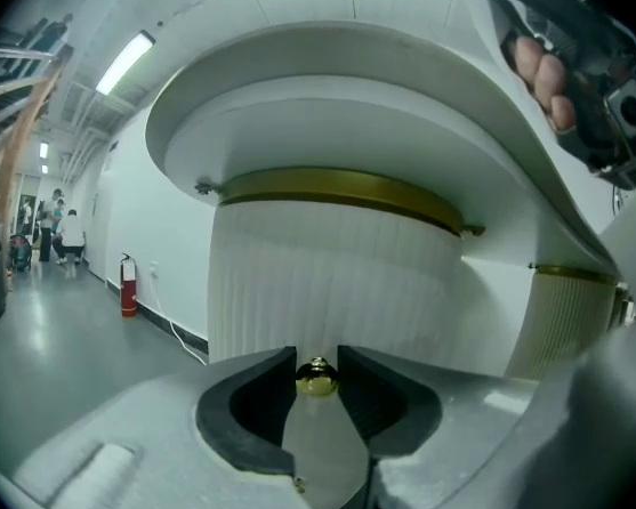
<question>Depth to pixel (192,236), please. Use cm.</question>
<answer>~86.2 cm.</answer>
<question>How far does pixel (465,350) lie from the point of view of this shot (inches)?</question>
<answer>~21.5 in.</answer>
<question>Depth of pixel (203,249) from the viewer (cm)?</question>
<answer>~84.1 cm.</answer>
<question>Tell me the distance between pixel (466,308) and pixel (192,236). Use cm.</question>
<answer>~139.7 cm.</answer>
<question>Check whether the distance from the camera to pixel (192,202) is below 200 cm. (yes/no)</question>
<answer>Yes.</answer>
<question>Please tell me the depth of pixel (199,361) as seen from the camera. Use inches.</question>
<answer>~29.2 in.</answer>
